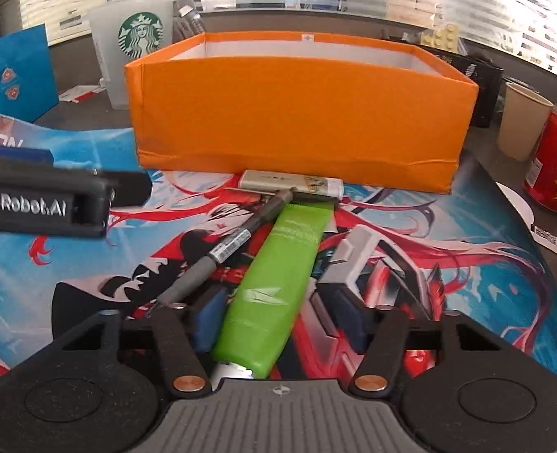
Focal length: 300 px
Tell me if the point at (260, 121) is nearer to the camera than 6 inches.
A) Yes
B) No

B

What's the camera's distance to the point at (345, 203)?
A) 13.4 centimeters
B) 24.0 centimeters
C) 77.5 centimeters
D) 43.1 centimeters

B

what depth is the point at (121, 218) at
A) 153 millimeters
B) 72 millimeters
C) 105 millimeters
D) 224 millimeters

D

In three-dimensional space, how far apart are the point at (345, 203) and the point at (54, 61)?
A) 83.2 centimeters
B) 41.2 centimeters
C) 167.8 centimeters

A

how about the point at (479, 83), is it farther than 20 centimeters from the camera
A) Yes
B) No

A

